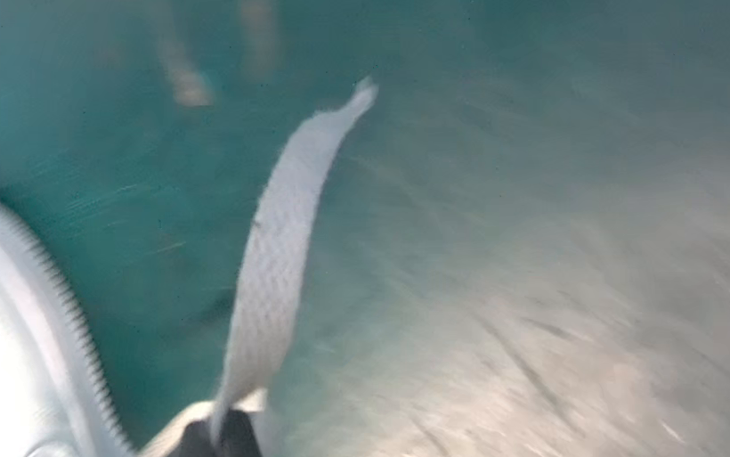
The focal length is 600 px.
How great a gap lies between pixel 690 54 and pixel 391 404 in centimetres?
17.1

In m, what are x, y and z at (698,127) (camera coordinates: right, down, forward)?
(0.108, -0.035, 0.238)

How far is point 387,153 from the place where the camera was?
26.1 cm

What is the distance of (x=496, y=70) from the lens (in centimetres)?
24.4

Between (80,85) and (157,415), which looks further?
(157,415)

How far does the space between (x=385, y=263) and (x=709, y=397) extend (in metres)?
0.114

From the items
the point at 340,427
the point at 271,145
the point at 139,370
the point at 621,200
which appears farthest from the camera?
the point at 139,370

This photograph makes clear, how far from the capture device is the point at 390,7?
245mm

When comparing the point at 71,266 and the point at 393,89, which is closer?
the point at 393,89

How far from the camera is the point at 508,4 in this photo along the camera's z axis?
237 millimetres

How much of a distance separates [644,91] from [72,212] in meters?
0.265

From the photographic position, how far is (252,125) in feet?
0.888

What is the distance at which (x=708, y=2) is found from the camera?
0.226 m

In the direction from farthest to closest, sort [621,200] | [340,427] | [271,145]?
[340,427] > [271,145] > [621,200]

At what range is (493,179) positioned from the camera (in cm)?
25.6

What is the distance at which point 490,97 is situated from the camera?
247mm

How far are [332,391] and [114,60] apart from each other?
0.595 ft

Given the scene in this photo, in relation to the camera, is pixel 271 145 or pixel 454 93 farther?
pixel 271 145

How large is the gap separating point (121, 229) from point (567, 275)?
0.665 ft

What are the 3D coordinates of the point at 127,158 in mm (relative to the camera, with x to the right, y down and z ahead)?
(-120, -32, 290)

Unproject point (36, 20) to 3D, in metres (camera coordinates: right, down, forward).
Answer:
(-0.175, -0.103, 0.281)

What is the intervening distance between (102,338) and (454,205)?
0.199 m

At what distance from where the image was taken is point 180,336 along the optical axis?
30.9cm
